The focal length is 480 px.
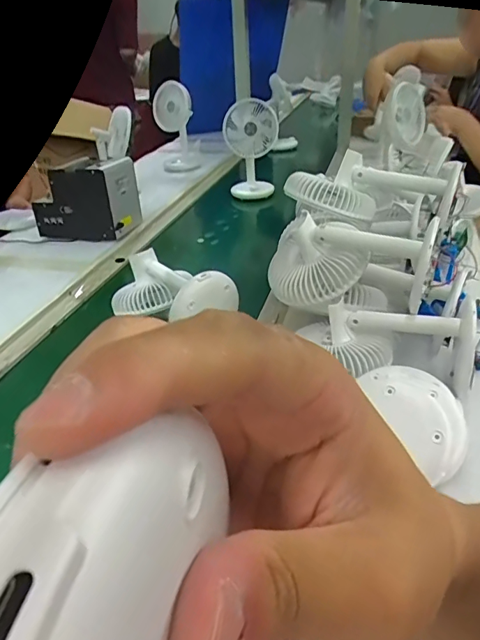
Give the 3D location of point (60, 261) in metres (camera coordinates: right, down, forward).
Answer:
(-0.343, -0.111, 0.909)

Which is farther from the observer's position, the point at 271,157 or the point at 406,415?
the point at 271,157

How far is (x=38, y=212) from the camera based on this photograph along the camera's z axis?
1020mm

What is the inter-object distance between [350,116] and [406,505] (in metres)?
2.007

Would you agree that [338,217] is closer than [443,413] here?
No

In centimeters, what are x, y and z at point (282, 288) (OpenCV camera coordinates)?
(5.5, -3.9, 60.5)

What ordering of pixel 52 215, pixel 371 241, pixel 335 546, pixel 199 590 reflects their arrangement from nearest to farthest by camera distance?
1. pixel 199 590
2. pixel 335 546
3. pixel 371 241
4. pixel 52 215

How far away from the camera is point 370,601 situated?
10.1 cm

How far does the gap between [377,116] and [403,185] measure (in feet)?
3.840

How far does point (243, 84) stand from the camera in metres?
1.800

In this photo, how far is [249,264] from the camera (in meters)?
1.386

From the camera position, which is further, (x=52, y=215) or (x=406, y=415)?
(x=52, y=215)

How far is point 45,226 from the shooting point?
3.357 feet

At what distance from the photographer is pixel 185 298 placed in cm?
61.8

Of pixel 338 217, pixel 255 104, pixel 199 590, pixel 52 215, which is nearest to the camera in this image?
pixel 199 590

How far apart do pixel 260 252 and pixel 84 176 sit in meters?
0.574

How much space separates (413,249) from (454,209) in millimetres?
451

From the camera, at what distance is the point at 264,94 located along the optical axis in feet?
6.458

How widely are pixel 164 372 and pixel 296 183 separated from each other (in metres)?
0.635

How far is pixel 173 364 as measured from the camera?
0.077 metres

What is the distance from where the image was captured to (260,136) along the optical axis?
50.38 inches

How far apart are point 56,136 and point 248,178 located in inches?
46.38

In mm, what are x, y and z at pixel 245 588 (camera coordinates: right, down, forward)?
(1, 50, 88)
